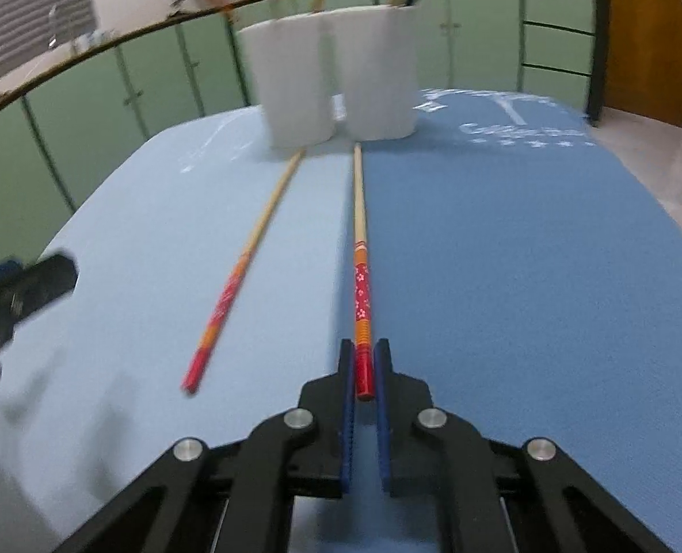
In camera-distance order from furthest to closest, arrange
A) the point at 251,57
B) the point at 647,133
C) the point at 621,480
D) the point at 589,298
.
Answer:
the point at 647,133 > the point at 251,57 > the point at 589,298 > the point at 621,480

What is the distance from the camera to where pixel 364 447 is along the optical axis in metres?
0.119

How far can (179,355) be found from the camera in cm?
16.3

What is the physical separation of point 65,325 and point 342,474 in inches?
9.18

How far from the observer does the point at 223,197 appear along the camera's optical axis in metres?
0.268

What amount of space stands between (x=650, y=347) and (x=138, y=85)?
5.939 ft

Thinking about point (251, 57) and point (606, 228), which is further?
point (251, 57)

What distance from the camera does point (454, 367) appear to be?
137mm

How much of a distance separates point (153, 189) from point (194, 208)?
0.283 feet

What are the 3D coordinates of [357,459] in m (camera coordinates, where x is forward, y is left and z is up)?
(0.116, -0.005, -0.067)

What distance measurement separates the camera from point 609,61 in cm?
142.9

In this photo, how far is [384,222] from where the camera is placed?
21.2 cm

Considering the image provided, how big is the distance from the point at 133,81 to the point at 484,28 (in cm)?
167.5

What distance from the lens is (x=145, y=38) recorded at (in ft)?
3.912

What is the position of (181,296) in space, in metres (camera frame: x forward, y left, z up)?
(0.194, 0.094, -0.012)

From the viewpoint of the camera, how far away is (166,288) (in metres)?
0.201

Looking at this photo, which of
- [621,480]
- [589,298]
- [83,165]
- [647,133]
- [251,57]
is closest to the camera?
[621,480]

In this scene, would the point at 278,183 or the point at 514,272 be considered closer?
the point at 514,272

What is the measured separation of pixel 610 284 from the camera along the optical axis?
149mm

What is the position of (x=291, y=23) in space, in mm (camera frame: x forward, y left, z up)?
(227, 43, 201)

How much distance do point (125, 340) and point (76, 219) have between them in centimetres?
23.8

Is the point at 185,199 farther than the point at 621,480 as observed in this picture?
Yes

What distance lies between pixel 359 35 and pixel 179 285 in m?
0.230
